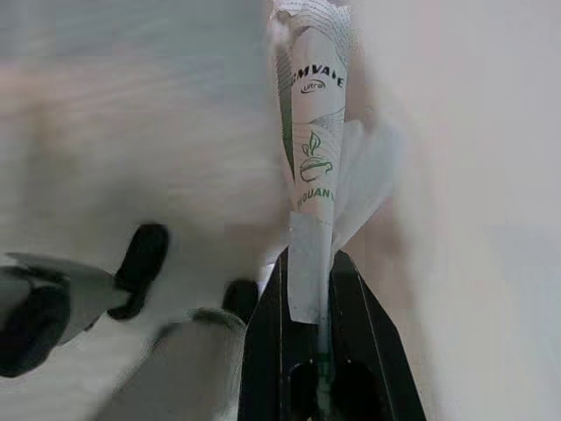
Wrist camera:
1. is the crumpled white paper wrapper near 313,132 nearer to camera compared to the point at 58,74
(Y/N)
Y
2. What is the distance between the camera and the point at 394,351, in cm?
6.6 centimeters
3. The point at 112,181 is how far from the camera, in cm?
78.4 centimeters
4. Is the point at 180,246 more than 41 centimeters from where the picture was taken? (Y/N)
Y
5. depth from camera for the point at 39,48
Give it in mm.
798 millimeters
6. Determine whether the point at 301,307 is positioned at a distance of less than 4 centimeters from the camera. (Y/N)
N
